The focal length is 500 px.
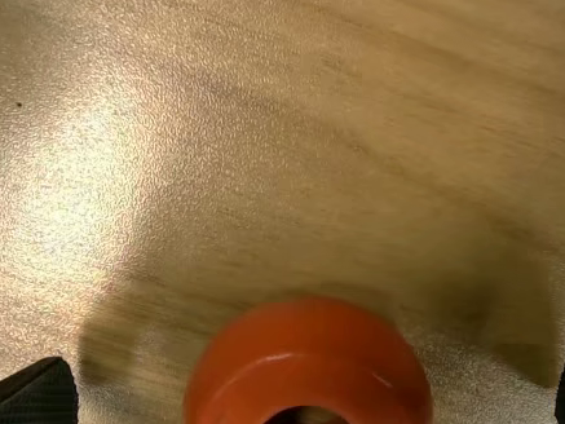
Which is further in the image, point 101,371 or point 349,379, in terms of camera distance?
point 101,371

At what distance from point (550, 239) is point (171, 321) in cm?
7.3

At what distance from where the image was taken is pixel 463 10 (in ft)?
0.264

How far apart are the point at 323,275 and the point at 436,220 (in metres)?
0.023

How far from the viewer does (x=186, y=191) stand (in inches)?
3.62

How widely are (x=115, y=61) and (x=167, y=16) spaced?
1.2 cm

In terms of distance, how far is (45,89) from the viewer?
0.293 ft

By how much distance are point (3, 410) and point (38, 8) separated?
6.5cm

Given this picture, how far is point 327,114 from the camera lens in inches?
3.41

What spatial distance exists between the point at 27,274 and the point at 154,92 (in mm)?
43

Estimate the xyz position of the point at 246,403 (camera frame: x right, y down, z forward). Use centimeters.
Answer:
(-0.6, 3.0, 7.9)

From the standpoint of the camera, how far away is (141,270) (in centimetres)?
9.6

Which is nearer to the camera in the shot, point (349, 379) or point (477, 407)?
point (349, 379)

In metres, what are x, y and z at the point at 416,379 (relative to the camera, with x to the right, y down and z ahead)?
(0.022, 0.028, 0.082)

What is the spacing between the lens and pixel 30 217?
0.313ft

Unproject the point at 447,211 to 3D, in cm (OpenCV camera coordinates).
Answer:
(3.0, 0.0, 8.9)

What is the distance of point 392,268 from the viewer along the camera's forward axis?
9.3 cm

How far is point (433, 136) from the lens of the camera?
86mm

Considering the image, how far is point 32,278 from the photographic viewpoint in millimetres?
99
